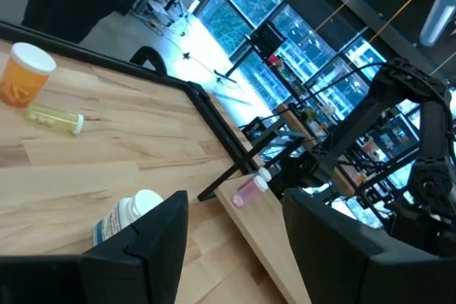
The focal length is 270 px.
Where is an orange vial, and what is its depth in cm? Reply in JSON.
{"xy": [30, 67], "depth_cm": 30.1}
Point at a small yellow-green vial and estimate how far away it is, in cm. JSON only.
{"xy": [62, 121], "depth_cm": 35.3}
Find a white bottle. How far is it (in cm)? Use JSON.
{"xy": [135, 206], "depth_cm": 25.7}
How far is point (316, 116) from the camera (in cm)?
224.1
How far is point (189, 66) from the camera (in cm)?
363.3
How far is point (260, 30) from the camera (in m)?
3.769
